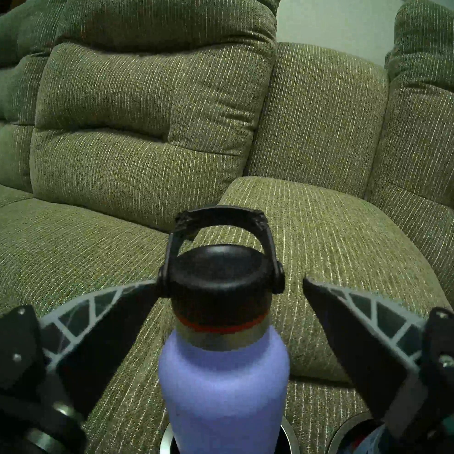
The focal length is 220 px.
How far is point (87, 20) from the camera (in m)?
0.401
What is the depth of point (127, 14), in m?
0.387
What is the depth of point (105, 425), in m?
0.171
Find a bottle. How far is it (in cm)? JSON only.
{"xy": [223, 372], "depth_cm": 9.2}
